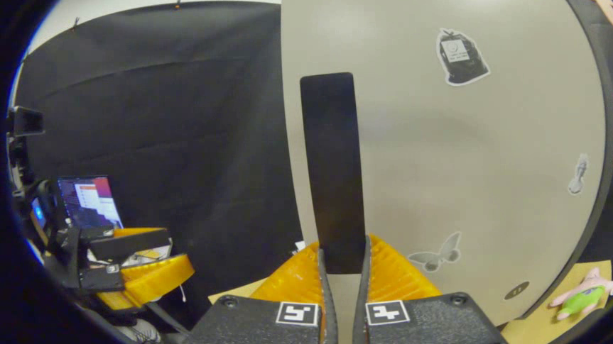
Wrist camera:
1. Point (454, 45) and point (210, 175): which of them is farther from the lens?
Point (210, 175) lies farther out.
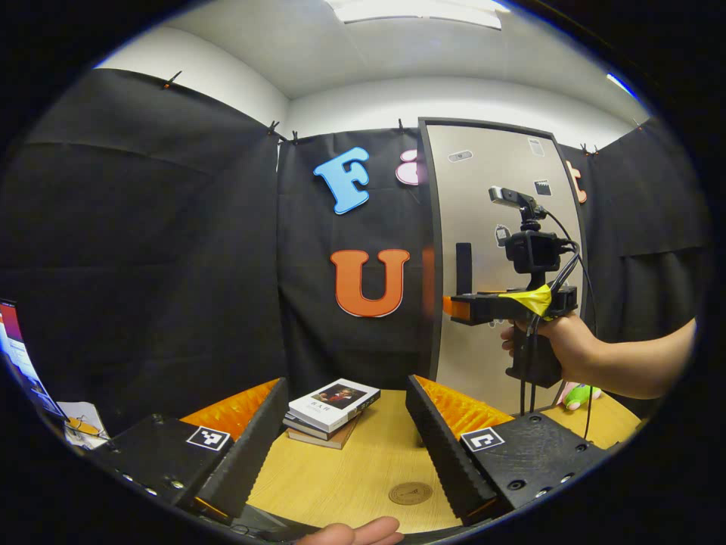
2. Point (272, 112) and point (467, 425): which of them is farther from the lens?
Point (272, 112) lies farther out.
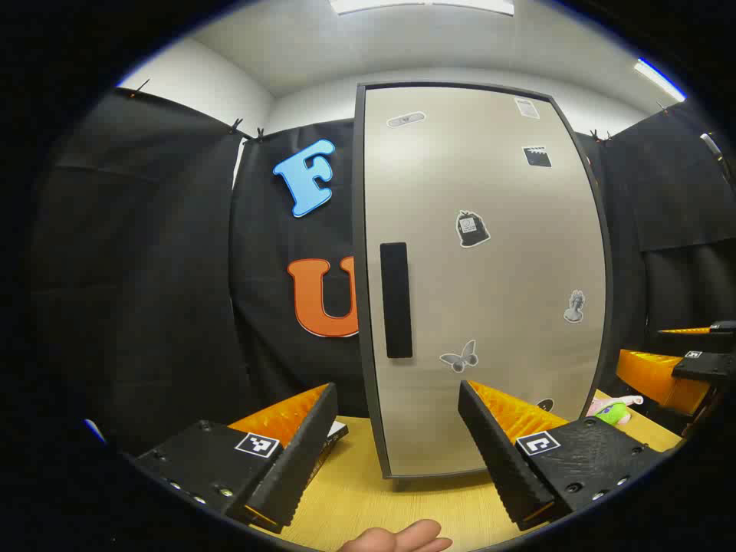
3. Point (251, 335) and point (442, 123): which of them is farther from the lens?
Point (251, 335) lies farther out.
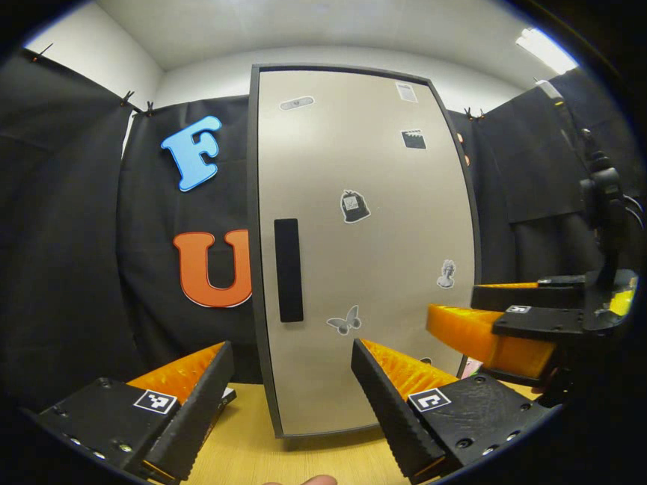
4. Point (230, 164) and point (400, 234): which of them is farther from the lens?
Point (230, 164) lies farther out.
